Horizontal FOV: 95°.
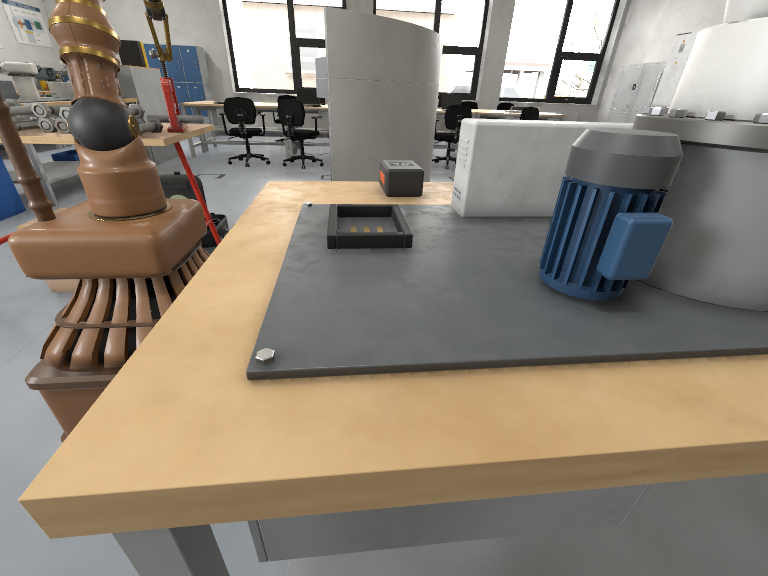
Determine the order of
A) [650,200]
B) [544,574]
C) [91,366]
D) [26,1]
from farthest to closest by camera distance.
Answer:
[26,1] → [91,366] → [544,574] → [650,200]

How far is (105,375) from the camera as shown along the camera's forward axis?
96.5 cm

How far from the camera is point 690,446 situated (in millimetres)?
229

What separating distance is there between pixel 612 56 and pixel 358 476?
11.187 meters

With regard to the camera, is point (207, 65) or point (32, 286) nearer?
point (32, 286)

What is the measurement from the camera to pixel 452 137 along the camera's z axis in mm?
5341

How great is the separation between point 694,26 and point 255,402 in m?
9.714

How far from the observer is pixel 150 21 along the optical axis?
146.5 cm

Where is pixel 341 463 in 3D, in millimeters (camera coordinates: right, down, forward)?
(-25, 105, 211)

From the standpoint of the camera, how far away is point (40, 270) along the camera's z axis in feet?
2.995

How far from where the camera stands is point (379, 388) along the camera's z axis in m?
0.265

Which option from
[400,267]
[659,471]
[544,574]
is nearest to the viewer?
[659,471]

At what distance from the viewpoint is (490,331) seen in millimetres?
316

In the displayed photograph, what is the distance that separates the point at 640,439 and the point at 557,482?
6.2 centimetres

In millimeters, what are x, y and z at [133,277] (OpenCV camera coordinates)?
(-684, -29, 959)

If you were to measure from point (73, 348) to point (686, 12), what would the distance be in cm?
1006.0

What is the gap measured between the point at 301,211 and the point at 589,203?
0.436m

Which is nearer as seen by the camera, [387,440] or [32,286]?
[387,440]

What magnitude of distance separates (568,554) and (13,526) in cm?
138.8

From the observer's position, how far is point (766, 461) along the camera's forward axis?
249 millimetres

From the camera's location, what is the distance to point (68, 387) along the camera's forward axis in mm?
961

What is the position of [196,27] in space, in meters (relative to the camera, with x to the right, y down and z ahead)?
(-3.849, -5.348, 7.211)
